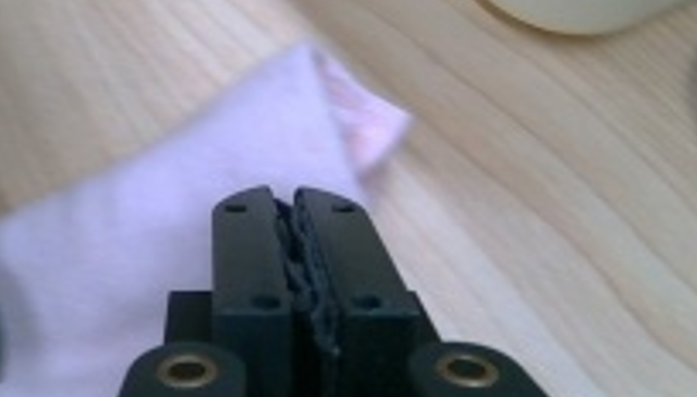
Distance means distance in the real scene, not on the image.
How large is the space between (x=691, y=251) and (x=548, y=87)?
0.04 m

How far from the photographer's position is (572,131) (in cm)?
16.6

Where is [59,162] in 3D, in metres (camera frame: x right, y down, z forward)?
(-0.056, -0.007, 0.137)

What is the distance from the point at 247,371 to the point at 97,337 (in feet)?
0.11

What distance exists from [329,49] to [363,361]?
0.351 ft

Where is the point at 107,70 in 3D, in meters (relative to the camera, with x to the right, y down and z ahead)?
(-0.050, -0.027, 0.150)

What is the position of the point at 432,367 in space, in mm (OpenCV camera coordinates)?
(7, 14, 66)

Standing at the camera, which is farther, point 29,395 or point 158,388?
point 29,395

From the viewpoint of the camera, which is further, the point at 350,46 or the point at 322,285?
the point at 350,46

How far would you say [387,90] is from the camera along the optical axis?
16.2 centimetres

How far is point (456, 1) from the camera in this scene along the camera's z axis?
17.8cm

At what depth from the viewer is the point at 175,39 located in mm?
157

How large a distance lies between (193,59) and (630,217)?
0.09 m

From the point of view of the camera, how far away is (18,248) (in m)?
0.10

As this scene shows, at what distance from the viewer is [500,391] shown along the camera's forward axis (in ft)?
0.21

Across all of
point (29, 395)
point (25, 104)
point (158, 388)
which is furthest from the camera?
point (25, 104)

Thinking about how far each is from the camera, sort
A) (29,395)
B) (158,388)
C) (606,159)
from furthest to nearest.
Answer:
(606,159)
(29,395)
(158,388)

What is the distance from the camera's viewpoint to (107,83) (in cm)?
14.8

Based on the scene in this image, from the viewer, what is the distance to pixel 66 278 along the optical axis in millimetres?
95

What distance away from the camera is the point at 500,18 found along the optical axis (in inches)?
7.03

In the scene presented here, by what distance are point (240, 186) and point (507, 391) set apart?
5.1cm
